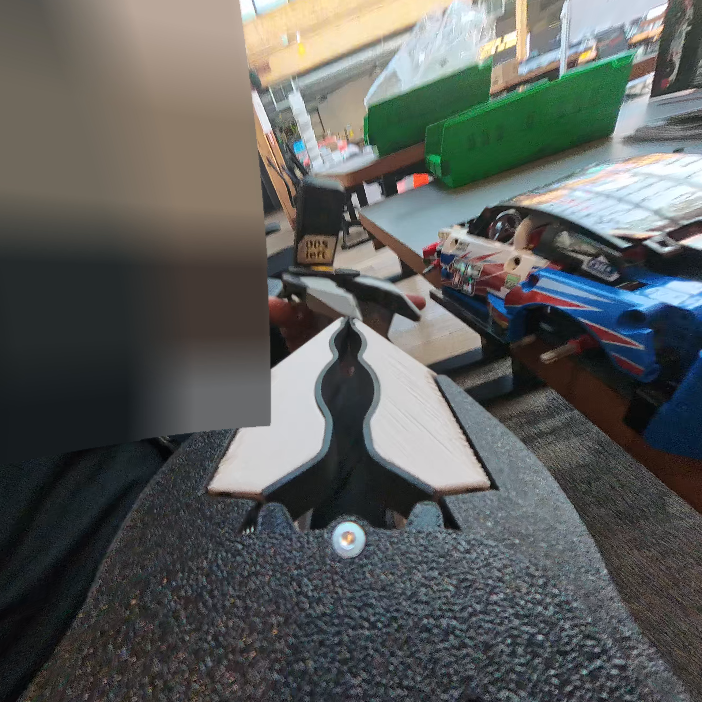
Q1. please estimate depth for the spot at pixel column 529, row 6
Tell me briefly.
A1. 4.239 m.

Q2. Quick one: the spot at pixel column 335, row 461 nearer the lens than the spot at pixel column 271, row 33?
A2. yes

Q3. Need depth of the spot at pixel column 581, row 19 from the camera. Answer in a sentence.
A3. The spot at pixel column 581, row 19 sits about 2.209 m away.

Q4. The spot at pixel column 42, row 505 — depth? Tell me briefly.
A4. Roughly 0.175 m.

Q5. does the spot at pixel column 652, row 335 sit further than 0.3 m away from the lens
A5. no

